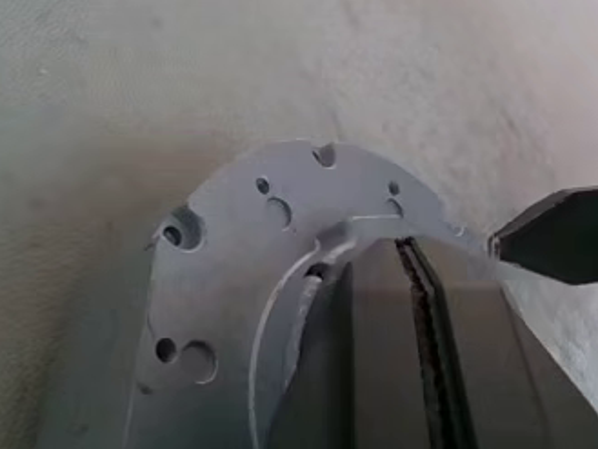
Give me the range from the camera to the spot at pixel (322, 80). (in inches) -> 7.3 in
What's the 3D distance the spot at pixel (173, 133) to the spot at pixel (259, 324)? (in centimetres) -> 5.4 cm
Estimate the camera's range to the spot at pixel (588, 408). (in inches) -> 2.6 in
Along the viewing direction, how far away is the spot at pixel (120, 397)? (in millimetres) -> 90 mm
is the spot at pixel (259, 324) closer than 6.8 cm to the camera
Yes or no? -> No
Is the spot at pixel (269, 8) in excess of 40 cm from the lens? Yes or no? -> No
